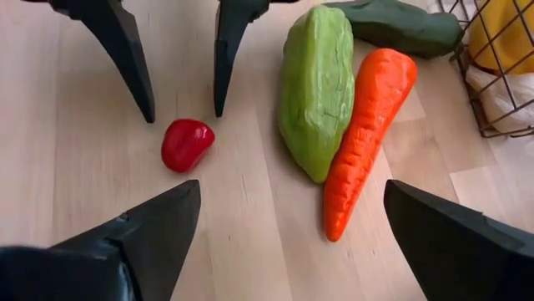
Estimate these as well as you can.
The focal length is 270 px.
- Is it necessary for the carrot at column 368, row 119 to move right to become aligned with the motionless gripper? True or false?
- False.
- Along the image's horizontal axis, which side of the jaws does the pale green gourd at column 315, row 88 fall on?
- Right.
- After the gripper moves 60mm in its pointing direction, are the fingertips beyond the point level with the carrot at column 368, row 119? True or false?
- False.
